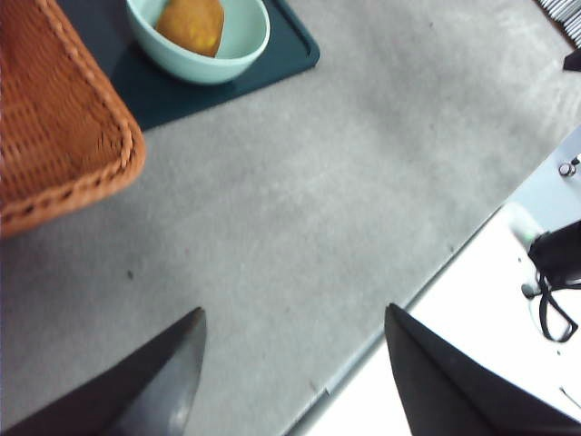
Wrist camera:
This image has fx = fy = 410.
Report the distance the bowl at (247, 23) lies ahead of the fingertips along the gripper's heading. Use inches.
12.7 inches
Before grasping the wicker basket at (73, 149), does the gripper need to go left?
yep
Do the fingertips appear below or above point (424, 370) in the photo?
above
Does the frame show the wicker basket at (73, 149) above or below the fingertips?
above
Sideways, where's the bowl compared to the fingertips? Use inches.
left by 1.9 inches
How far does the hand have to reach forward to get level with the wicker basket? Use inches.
7.2 inches
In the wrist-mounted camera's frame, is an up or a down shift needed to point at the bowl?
up
